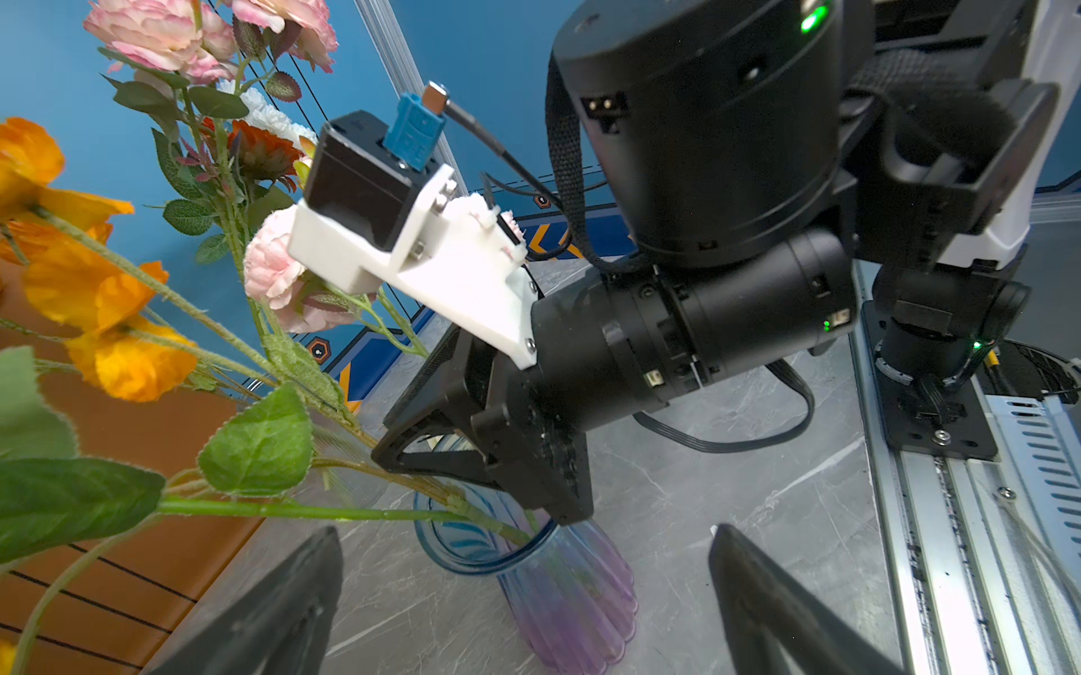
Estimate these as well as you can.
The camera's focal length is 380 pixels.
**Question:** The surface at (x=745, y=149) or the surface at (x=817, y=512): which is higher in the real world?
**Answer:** surface at (x=745, y=149)

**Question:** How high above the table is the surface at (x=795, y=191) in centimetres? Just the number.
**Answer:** 34.7

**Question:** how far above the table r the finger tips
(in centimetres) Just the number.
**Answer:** 30.9

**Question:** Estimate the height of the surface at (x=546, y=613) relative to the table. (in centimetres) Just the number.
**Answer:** 11.3

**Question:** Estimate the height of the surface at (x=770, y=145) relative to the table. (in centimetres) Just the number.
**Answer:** 36.2

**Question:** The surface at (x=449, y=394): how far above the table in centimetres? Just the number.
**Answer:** 31.1

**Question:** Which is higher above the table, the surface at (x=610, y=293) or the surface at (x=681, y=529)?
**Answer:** surface at (x=610, y=293)

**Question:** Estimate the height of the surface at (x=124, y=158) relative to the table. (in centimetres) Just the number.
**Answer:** 43.1

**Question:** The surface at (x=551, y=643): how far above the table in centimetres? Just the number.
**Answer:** 8.0

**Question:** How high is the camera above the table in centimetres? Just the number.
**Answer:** 40.2

